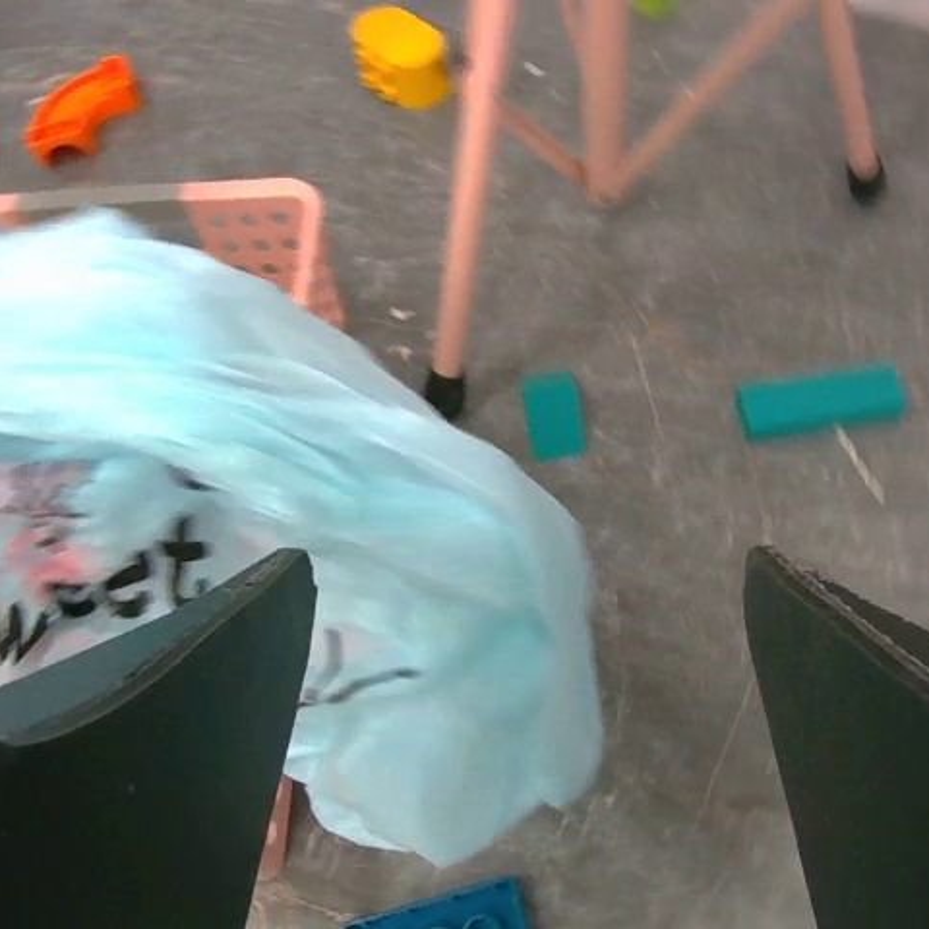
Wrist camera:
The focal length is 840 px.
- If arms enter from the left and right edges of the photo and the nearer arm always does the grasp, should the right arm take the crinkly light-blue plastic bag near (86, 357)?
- No.
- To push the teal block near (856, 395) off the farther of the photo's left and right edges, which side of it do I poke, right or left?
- Right.
